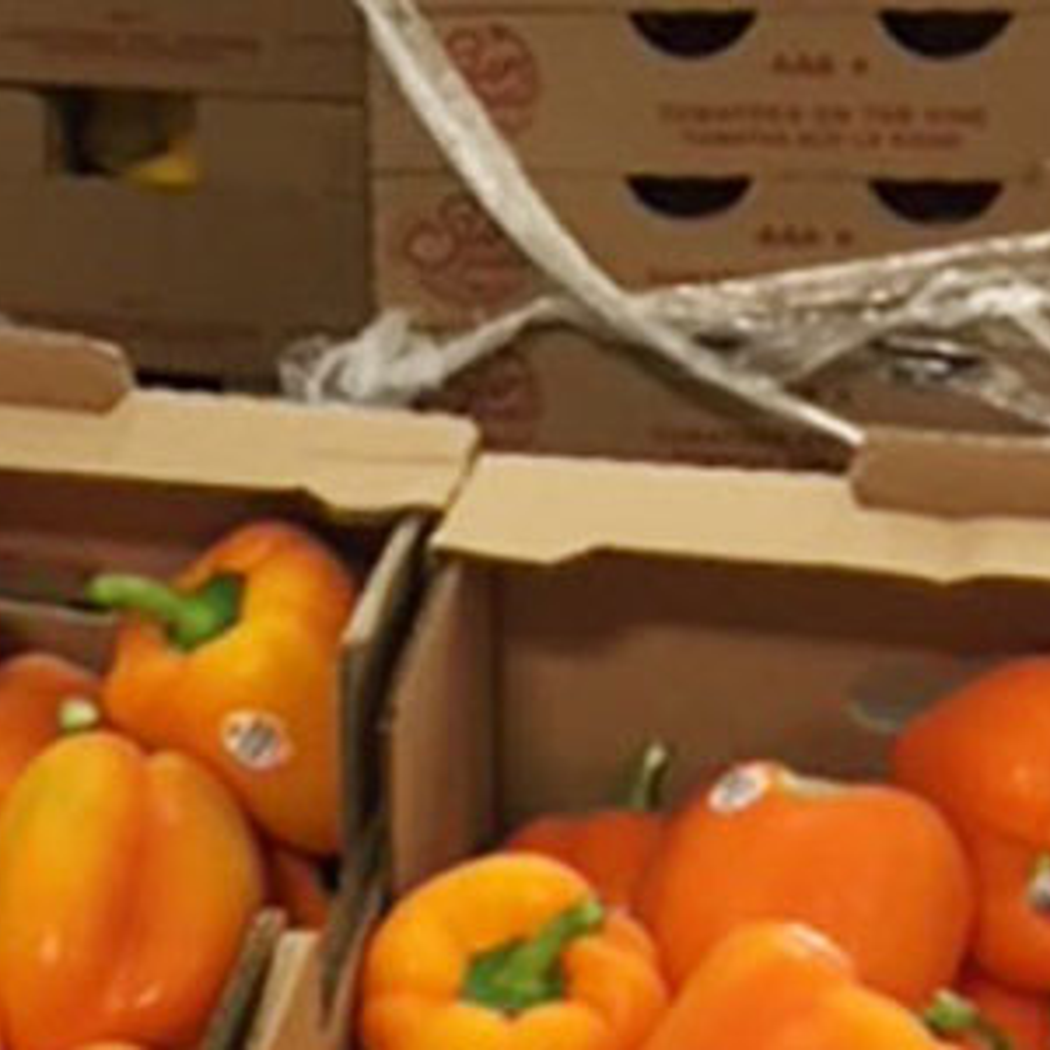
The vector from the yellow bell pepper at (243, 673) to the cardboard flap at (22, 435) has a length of 0.4 ft.
